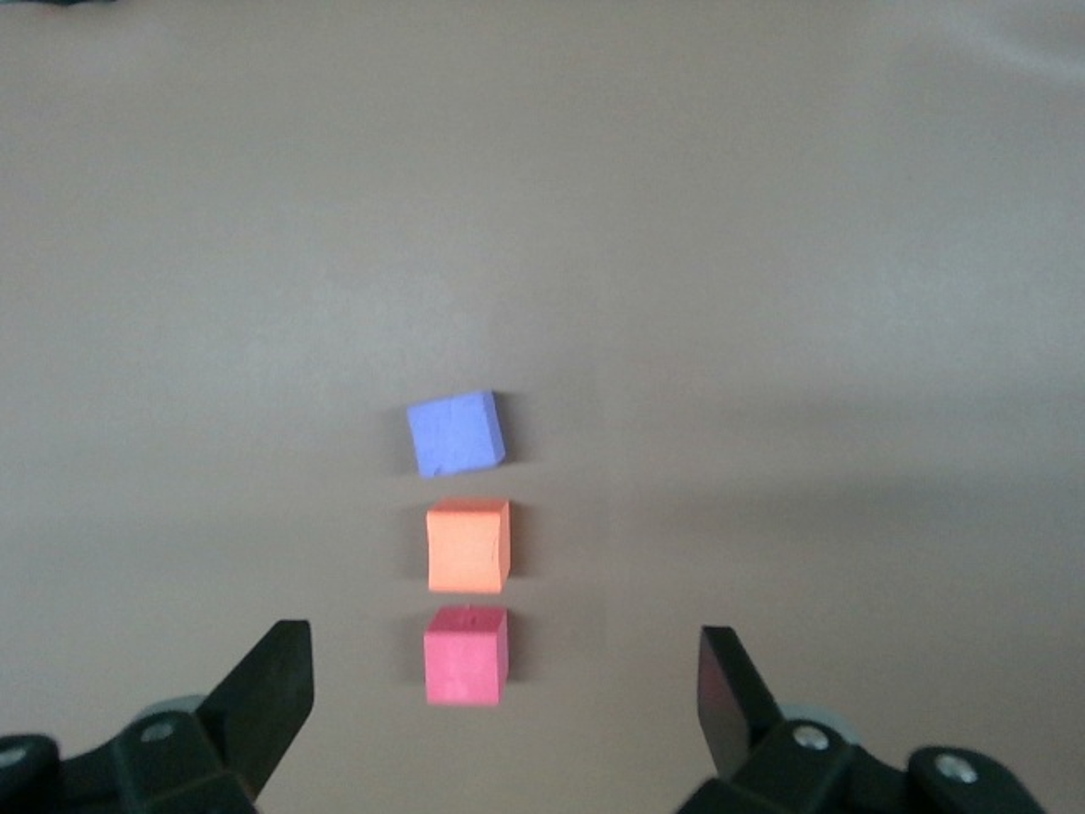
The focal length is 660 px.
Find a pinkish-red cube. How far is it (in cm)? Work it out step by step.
Location: (467, 655)
Endpoints: (466, 606), (466, 706)
Apparent size = 706 − 606 = 100 px
Real size ≈ 8.2 cm
Distance = focal length × real size ÷ apparent size = 660 × 8.2 ÷ 100 = 54.1 cm
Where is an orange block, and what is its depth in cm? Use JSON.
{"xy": [470, 543], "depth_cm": 52.3}
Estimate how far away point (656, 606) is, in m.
0.576
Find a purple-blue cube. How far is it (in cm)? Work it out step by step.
Location: (455, 433)
Endpoints: (449, 396), (464, 471)
Apparent size = √((464 − 449)² + (471 − 396)²) = 76 px
Real size ≈ 6.0 cm
Distance = focal length × real size ÷ apparent size = 660 × 6.0 ÷ 76 = 52.1 cm
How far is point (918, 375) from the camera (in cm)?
54.7
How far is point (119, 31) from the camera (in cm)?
57.0
